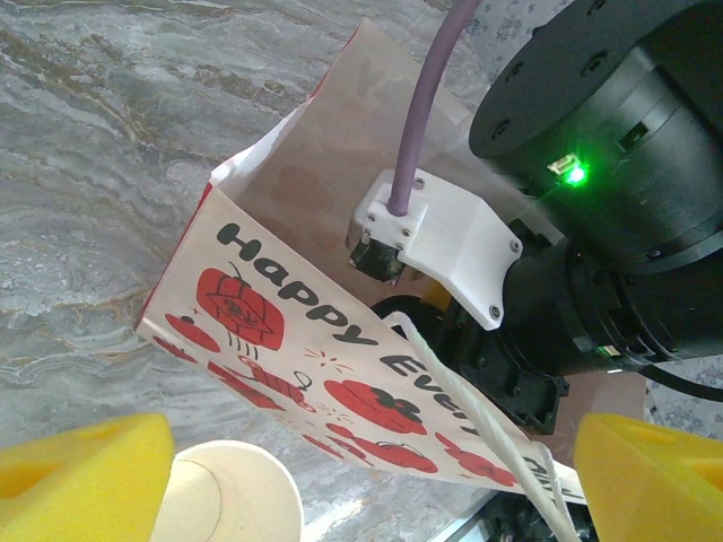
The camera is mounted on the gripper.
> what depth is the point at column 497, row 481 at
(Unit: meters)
roughly 0.227 meters
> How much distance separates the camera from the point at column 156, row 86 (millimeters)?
roughly 411 millimeters
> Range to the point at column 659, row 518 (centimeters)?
roughly 6.7 centimeters
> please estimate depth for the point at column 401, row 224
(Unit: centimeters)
roughly 16.7 centimeters
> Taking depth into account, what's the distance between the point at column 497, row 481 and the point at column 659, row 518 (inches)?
roughly 6.9 inches
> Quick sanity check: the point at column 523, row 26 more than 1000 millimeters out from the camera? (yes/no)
no
